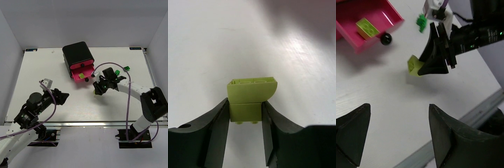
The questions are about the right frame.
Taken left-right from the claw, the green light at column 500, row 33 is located 20.0cm to the right.
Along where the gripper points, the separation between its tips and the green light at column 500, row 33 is 19.4cm.
